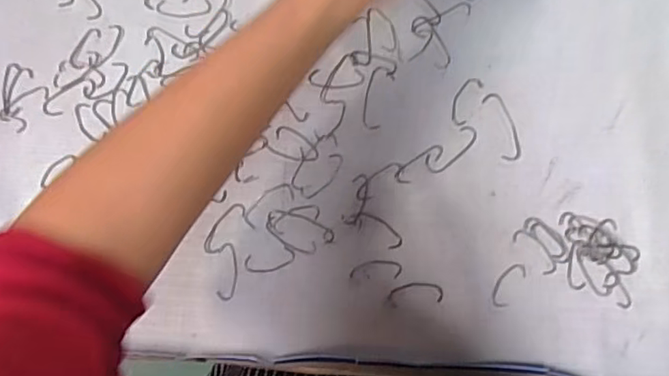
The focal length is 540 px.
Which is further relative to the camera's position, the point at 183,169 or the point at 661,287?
the point at 661,287

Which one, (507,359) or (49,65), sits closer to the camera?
(507,359)

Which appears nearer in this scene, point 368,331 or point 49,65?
point 368,331

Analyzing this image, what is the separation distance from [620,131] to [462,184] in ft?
0.383

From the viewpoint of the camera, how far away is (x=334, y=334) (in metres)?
0.373

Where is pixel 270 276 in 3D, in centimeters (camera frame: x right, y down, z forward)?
(-4.4, 6.3, 38.6)

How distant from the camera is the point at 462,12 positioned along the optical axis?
39.6cm

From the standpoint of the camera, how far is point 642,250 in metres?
0.359

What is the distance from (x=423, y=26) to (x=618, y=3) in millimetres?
141

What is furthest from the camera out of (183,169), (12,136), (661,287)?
(12,136)

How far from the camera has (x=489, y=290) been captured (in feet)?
1.204

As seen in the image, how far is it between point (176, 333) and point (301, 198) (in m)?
0.128

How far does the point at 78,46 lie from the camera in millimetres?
429

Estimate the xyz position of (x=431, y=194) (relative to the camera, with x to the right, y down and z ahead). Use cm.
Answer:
(6.9, 0.5, 38.0)

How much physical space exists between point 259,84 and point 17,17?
10.57 inches

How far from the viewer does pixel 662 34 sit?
376 millimetres

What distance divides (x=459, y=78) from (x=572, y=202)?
0.388ft

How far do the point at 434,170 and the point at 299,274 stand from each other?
12.1 centimetres

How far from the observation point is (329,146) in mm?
395

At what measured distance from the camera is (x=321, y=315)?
0.377 m

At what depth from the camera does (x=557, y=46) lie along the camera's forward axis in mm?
383

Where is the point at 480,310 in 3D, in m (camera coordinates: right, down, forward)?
(0.101, 0.084, 0.365)

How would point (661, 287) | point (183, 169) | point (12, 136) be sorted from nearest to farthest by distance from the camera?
point (183, 169), point (661, 287), point (12, 136)
